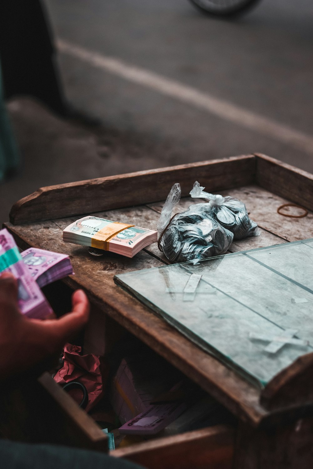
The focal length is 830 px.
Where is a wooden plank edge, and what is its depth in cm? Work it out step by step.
Position in the image: (129, 188)
Endpoints: (11, 211), (253, 166)
Size in pixels = √((253 - 11)² + (211 - 166)²) = 246 px
Physical size ≈ 40.7 cm
Distance from the camera = focal length × physical size / size in pixels = 830 × 40.7 / 246 = 137.3 cm
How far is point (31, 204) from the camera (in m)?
1.290
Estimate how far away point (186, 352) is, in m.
0.972
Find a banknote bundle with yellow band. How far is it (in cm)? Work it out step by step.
Position in the image: (109, 235)
Endpoints: (64, 229), (156, 242)
Size in pixels = √((156 - 64)² + (242 - 229)²) = 93 px
Physical size ≈ 13.3 cm
Distance from the camera = focal length × physical size / size in pixels = 830 × 13.3 / 93 = 118.7 cm
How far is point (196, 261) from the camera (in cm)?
114.0
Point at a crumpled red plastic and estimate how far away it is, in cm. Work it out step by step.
Position in the image: (83, 372)
Endpoints: (64, 345), (101, 396)
Size in pixels = √((101 - 64)² + (396 - 345)²) = 63 px
Physical size ≈ 9.2 cm
Distance from the camera = focal length × physical size / size in pixels = 830 × 9.2 / 63 = 121.2 cm
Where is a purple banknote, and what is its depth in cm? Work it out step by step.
Position in the image: (46, 265)
Endpoints: (23, 259), (73, 272)
Size in pixels = √((73 - 23)² + (272 - 259)²) = 52 px
Physical size ≈ 6.6 cm
Distance from the camera = focal length × physical size / size in pixels = 830 × 6.6 / 52 = 105.3 cm
